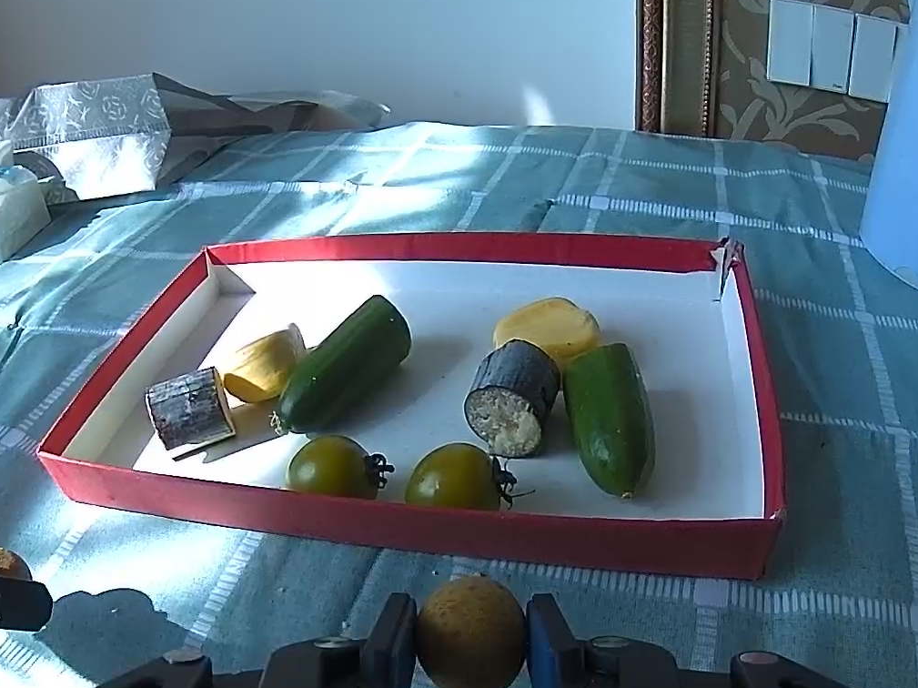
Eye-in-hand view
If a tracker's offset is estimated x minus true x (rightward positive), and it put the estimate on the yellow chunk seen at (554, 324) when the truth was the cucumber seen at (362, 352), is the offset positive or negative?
positive
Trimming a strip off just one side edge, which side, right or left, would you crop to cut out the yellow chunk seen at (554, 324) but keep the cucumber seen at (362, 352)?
right
